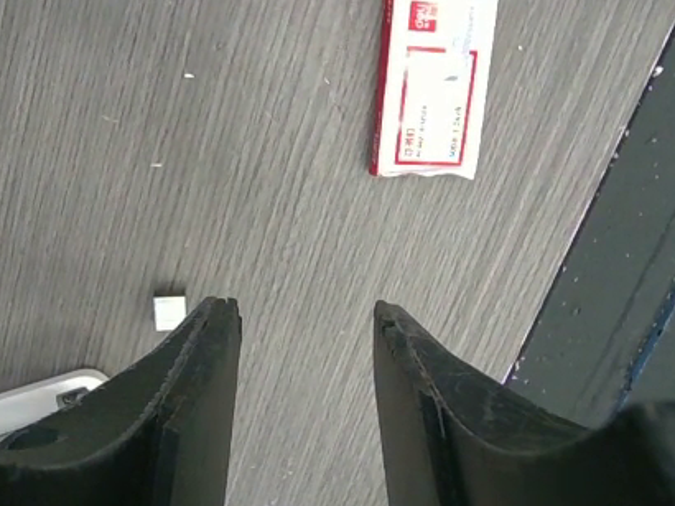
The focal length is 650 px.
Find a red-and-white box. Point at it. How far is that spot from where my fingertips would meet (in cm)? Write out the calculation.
Where the fingertips would meet: pixel (302, 313), depth ≈ 14.9 cm
Red-and-white box: pixel (438, 32), depth ≈ 22.6 cm
Ahead = object depth - fingertip depth = 22.6 - 14.9 = 7.7 cm
Right of the fingertips ≈ 4.6 cm
Down from the fingertips ≈ -8.9 cm
Distance = sqrt(ahead^2 + right^2 + down^2) = sqrt(7.7^2 + 4.6^2 + (-8.9)^2) = 12.6 cm
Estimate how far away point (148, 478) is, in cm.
6.8
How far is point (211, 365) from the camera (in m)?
0.11
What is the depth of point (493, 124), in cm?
25.3
